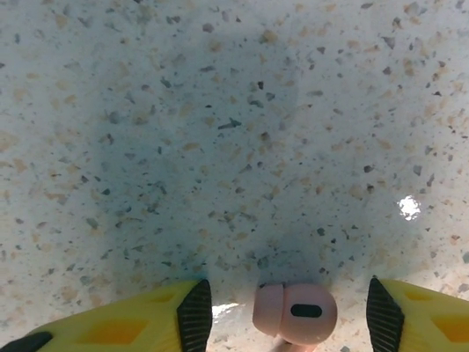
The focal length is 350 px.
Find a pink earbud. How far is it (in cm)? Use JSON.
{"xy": [300, 312], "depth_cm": 8.5}
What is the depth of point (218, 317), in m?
0.095
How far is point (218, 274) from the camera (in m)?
0.092
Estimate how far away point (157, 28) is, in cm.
7.7
